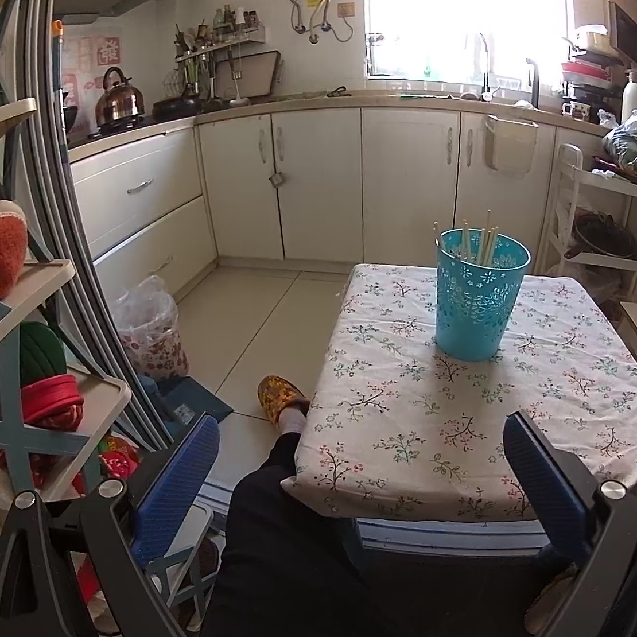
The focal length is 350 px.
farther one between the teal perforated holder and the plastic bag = The plastic bag.
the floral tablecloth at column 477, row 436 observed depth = 37.8 cm.
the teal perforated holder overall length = 19.9 cm.
